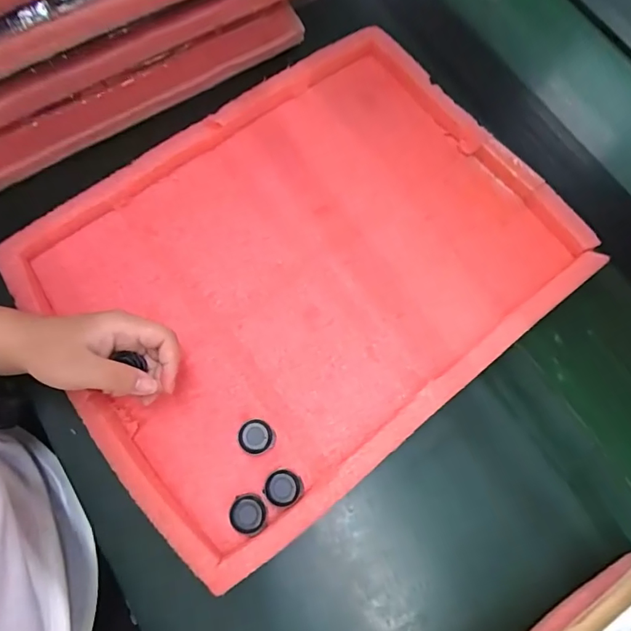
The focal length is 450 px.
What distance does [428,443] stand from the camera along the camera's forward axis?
0.406m

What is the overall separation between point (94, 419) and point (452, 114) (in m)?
0.456

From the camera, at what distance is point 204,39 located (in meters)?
0.448

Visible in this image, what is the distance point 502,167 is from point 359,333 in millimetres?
227

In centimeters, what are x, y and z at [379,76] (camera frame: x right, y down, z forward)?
(7.1, -26.6, 50.2)

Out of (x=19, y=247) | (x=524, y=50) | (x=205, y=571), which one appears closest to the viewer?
(x=205, y=571)

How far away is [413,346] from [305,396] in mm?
110

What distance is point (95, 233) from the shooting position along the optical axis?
17.17 inches

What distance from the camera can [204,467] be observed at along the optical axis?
14.79 inches

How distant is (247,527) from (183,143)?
14.47 inches

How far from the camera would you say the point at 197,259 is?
431mm

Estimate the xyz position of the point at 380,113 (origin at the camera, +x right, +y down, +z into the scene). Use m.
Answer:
(0.071, -0.221, 0.492)

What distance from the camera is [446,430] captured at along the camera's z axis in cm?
40.7

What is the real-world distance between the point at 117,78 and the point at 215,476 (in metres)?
0.380

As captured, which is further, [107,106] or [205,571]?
[107,106]

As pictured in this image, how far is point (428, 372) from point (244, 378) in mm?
165

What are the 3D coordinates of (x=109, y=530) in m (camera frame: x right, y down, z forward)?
(-0.181, 0.189, 0.391)

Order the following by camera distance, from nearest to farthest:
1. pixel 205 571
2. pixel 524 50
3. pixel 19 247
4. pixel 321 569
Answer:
pixel 205 571
pixel 321 569
pixel 19 247
pixel 524 50

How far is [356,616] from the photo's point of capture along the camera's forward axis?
1.207 ft

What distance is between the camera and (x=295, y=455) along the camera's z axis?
15.01 inches

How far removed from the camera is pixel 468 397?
406 millimetres

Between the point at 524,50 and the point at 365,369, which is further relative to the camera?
the point at 524,50

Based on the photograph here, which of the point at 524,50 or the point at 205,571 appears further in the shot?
the point at 524,50
